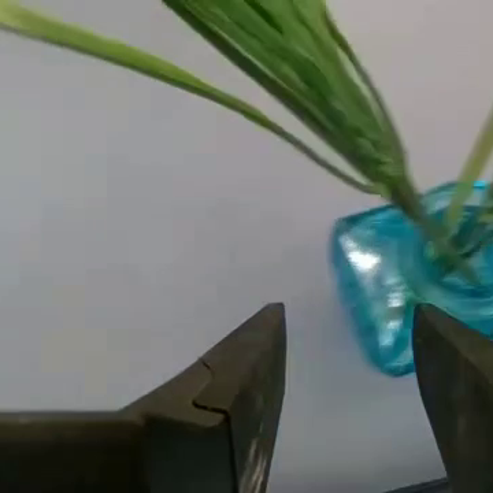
Where is the blue vase seen at <441, 274> left-right relative to the gripper fingers, and how far?
Answer: Right: 3.6cm.
fingertips to the blue vase seen at <441, 274>, forward component along the approach axis only?
Answer: 4.8cm.
